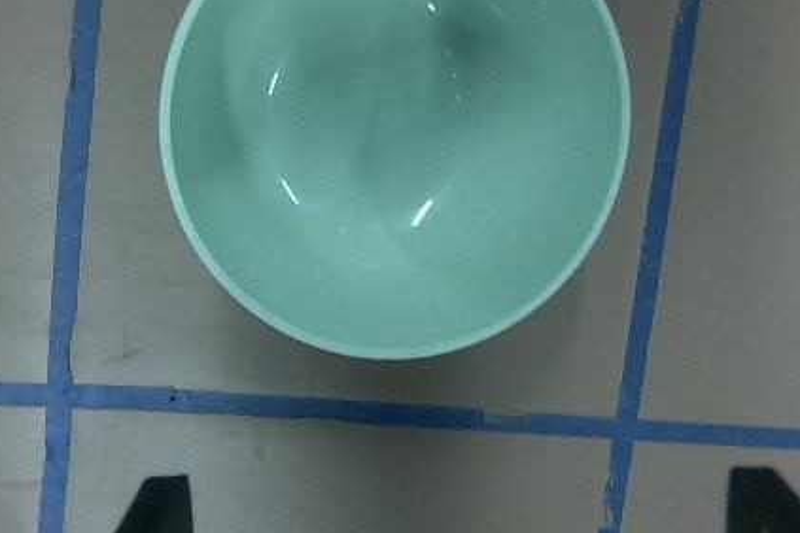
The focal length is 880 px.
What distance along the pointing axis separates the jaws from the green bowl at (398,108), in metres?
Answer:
It's 0.195 m.
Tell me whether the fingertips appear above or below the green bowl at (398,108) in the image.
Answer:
In the image, the fingertips are below the green bowl at (398,108).
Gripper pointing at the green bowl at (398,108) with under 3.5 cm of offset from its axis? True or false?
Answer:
False.
